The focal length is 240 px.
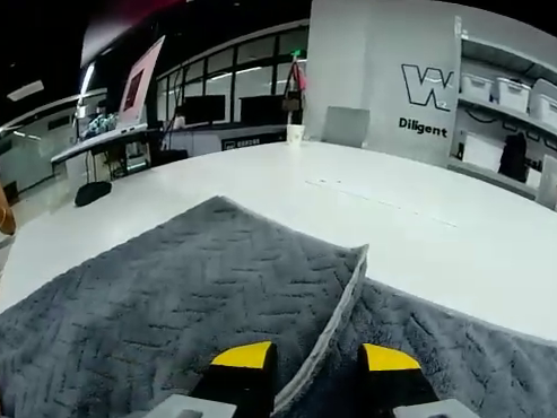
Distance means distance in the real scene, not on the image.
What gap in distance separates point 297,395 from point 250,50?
4.612 m

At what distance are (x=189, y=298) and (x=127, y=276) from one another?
0.075 metres

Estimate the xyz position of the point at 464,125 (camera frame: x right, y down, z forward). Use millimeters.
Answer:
(1766, -894, 1719)

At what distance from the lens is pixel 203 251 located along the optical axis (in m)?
0.211

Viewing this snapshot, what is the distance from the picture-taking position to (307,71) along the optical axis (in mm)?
2401

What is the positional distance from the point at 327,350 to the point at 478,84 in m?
2.230

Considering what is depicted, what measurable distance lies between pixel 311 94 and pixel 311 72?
26.6 centimetres

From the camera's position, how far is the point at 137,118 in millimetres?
500

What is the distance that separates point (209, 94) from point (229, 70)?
720 millimetres

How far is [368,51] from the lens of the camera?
2015 mm

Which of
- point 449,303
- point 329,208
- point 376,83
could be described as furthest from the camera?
point 376,83

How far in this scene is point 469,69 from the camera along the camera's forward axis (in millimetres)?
1461

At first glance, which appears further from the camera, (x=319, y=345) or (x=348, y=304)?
(x=348, y=304)

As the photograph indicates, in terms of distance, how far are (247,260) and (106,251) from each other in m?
0.169

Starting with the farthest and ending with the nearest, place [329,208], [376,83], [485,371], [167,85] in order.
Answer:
1. [167,85]
2. [376,83]
3. [329,208]
4. [485,371]

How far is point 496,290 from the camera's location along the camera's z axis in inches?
5.87

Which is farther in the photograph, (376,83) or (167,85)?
(167,85)

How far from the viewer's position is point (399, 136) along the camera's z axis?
88.15 inches

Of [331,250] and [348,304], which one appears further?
[331,250]

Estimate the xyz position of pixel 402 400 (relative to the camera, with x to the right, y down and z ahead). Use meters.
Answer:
(0.037, 0.060, 0.049)

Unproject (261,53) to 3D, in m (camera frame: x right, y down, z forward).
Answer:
(-0.377, -2.677, 3.482)

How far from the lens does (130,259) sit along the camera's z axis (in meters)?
0.201

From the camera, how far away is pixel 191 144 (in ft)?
7.757
